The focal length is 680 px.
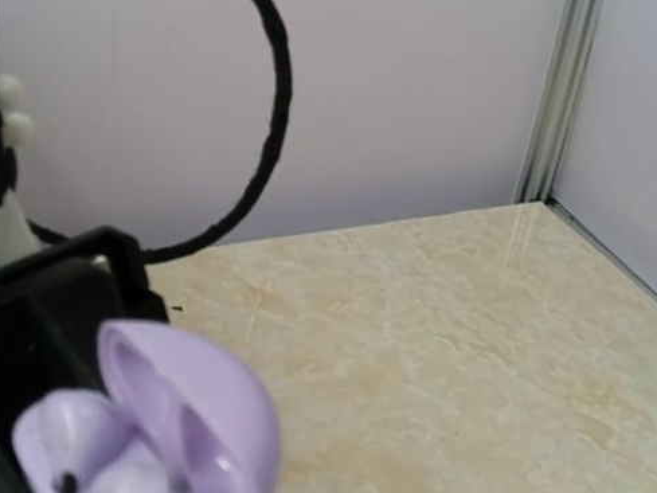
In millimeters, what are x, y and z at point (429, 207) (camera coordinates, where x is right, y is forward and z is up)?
(128, 866, 49)

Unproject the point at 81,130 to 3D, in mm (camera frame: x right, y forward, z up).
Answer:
(-236, 626, 110)

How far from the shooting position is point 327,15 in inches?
26.08

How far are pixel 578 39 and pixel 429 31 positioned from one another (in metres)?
0.202

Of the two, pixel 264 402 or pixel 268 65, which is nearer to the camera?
pixel 264 402

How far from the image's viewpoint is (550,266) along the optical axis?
2.399 ft

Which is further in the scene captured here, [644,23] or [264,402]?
[644,23]

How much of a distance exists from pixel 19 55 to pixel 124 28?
0.319 ft

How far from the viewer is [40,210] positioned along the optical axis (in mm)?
654

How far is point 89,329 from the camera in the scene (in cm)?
14.5

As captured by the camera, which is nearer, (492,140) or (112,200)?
(112,200)

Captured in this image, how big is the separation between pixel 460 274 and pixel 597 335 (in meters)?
0.151

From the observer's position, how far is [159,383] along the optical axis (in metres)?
0.114

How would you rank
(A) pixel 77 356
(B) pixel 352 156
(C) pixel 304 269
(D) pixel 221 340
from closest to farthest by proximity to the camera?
(A) pixel 77 356, (D) pixel 221 340, (C) pixel 304 269, (B) pixel 352 156

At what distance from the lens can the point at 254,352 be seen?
1.880ft

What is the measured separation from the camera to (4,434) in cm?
15.2

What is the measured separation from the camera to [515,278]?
0.705m

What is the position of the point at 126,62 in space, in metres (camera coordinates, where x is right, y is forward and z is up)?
(-0.186, 0.607, 0.170)

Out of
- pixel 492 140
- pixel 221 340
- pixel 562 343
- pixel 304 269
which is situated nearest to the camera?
pixel 221 340

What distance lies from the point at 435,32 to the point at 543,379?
38.4 cm

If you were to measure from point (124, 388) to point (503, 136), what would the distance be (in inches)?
31.12

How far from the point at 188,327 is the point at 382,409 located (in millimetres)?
183

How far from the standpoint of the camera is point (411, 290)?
669 mm
